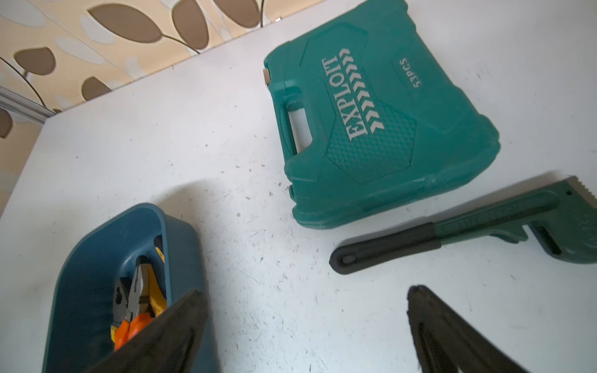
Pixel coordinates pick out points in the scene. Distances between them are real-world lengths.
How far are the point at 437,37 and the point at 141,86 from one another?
0.608 metres

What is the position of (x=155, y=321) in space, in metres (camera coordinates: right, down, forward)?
(-0.051, 0.044, 0.072)

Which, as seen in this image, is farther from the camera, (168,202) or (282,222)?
(168,202)

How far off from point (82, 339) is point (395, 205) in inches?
15.82

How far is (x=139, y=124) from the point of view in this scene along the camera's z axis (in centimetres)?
44.0

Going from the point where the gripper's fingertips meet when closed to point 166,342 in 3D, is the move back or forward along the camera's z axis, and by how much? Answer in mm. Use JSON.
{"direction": "back", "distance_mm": 23}

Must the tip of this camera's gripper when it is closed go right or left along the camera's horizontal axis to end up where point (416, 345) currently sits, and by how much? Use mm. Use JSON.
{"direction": "right", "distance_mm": 45}

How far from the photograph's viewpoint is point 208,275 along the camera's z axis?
0.882ft

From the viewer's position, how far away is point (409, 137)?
197mm

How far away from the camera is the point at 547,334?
166 millimetres

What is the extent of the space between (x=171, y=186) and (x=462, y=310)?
1.329 feet

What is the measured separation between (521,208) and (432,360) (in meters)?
0.191

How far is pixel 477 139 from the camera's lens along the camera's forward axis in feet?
0.580

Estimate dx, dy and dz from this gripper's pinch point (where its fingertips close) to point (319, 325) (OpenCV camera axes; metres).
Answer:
(0.012, 0.085, 0.120)

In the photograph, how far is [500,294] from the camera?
7.12 inches

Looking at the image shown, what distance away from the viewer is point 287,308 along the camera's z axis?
229 mm

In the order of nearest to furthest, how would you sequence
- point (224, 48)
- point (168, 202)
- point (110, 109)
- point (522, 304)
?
point (522, 304)
point (168, 202)
point (224, 48)
point (110, 109)

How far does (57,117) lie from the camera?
0.570m

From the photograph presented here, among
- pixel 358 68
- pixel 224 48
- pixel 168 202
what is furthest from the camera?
pixel 224 48

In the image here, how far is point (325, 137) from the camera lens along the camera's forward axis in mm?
224

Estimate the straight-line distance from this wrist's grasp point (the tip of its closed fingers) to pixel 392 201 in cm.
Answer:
12.9

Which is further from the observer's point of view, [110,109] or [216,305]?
[110,109]

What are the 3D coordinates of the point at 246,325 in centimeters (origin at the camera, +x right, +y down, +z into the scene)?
(-6.3, 14.9, 23.5)

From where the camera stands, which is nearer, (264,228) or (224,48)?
(264,228)

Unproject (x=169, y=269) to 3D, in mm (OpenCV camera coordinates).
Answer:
(-138, 83, 217)

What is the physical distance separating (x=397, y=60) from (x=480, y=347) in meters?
0.243

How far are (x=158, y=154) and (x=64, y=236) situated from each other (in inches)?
8.63
